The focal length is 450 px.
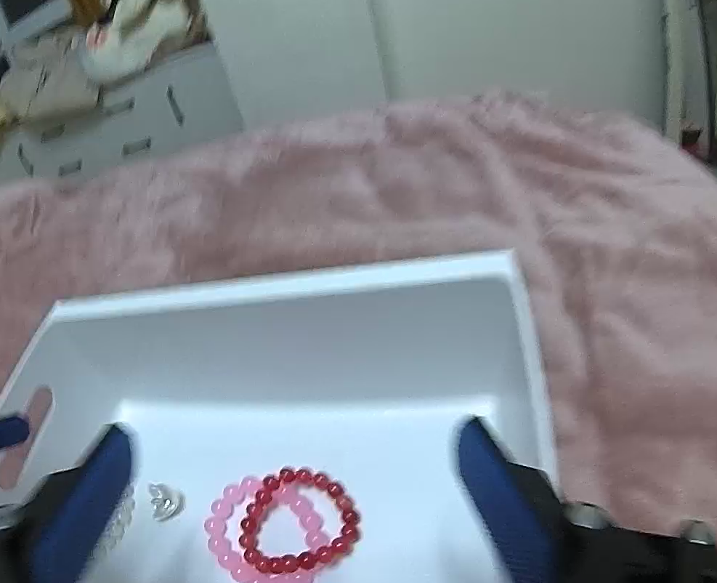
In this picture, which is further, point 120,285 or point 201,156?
point 201,156

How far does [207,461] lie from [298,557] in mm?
95

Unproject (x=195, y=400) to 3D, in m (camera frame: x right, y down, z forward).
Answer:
(-0.111, 0.075, 0.286)

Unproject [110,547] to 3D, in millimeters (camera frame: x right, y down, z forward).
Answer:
(-154, 166, 220)

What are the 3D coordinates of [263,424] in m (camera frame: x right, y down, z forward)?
(-0.060, 0.086, 0.275)

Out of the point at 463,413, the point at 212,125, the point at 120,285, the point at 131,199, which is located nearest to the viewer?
the point at 463,413

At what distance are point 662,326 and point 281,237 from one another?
0.302 metres

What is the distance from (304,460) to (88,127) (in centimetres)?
165.6

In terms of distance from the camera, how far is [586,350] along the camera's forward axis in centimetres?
25.7

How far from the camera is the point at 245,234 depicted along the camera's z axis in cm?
38.7

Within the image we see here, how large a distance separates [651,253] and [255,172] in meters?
0.411

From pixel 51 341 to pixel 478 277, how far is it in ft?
0.871

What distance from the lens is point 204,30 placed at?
1.212m

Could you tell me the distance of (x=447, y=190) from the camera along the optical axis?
0.388m

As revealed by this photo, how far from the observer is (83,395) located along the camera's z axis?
0.272m

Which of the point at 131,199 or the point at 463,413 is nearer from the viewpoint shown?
the point at 463,413

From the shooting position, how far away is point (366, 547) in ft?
0.681

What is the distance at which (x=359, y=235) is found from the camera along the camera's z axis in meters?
0.355

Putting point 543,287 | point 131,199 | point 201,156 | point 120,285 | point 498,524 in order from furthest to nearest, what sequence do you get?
point 201,156, point 131,199, point 120,285, point 543,287, point 498,524

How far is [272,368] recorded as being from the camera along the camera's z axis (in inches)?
9.94

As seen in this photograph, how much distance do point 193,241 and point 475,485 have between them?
1.244 ft

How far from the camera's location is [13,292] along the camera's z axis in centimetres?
40.6

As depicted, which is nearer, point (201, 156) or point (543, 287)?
point (543, 287)
